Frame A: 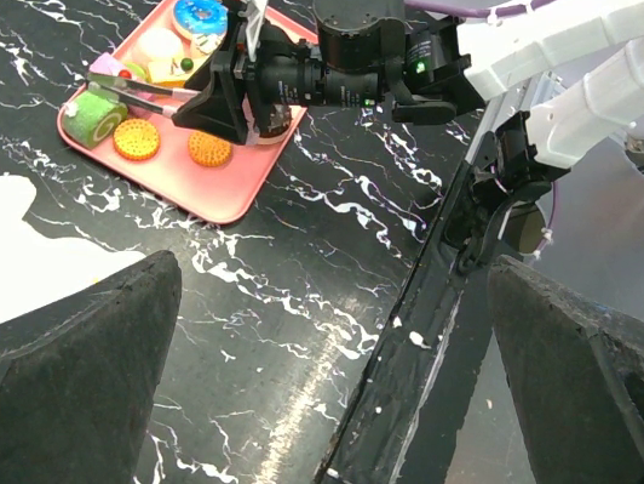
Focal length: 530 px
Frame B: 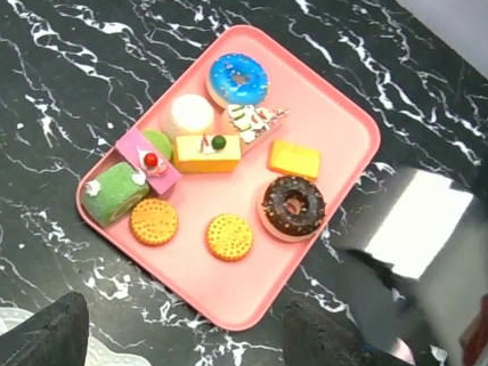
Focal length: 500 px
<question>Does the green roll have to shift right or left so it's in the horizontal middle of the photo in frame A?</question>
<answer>right</answer>
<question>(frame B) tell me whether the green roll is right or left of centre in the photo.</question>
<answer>left</answer>
